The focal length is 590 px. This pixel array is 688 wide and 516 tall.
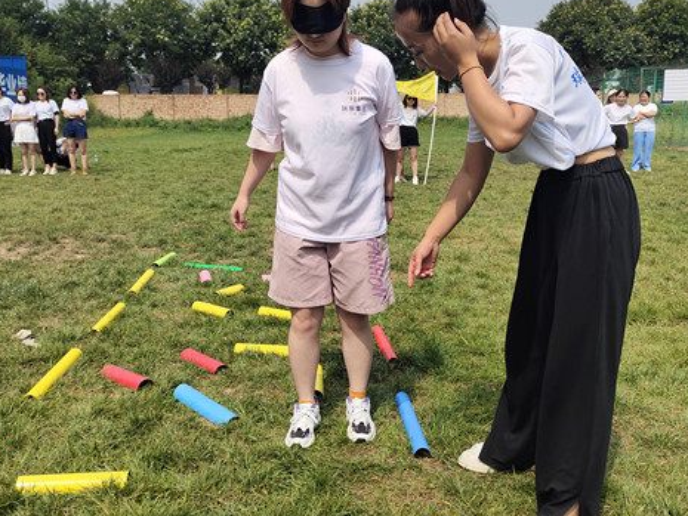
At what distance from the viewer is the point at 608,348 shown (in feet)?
7.01

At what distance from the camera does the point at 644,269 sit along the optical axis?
20.2 feet

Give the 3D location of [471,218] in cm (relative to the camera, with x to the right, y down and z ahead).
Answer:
(188, -60, 874)

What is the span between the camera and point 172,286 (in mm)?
5458

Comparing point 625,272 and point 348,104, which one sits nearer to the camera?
point 625,272

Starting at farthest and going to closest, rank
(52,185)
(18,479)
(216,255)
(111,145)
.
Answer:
(111,145) → (52,185) → (216,255) → (18,479)

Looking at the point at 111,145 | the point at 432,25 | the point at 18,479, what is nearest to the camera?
the point at 432,25

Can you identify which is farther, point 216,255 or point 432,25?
point 216,255

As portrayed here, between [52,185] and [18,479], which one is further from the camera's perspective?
[52,185]

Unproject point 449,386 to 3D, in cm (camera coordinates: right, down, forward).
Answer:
(65, 79, 366)

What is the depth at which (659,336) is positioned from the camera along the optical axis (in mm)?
4453

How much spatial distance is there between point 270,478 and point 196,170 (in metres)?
12.1

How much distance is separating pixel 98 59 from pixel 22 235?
180 feet

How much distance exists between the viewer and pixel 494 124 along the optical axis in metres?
1.83

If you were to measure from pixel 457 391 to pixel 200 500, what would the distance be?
5.52 feet

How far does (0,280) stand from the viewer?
5549mm

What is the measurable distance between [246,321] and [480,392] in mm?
1940

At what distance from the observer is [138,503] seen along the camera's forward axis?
8.29 feet

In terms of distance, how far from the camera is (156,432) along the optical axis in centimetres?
310

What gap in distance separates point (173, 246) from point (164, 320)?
2462 millimetres

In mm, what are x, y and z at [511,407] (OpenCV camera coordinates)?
(758, 678, 2713)

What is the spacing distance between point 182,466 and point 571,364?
1846 mm

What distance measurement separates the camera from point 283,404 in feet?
11.2
